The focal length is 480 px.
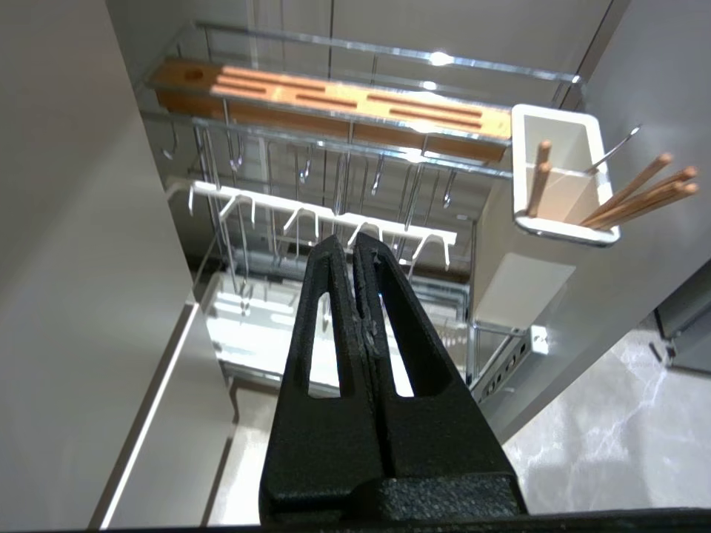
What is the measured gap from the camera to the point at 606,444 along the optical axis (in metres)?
0.948

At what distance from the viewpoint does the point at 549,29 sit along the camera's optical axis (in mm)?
606

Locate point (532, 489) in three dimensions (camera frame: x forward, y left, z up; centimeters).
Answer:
(87.8, -31.3, -39.8)

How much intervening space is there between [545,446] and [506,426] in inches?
11.51

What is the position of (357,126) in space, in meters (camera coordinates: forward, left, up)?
(0.504, -0.001, 0.145)

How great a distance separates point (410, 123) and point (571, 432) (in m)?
0.735

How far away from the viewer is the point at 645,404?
1022 mm

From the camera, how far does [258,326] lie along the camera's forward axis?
830 millimetres

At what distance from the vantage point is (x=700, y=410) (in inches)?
40.36

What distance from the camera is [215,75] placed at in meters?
0.531

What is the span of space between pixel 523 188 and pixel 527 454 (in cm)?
63.5

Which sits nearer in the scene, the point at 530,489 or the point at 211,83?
the point at 211,83

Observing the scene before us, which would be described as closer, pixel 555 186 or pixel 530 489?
pixel 555 186

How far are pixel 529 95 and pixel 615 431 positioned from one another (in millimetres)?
681

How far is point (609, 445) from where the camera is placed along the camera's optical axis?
3.098 ft

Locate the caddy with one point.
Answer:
(556,221)

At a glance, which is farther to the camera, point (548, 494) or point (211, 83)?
point (548, 494)

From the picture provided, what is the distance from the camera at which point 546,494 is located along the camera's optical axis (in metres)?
0.861
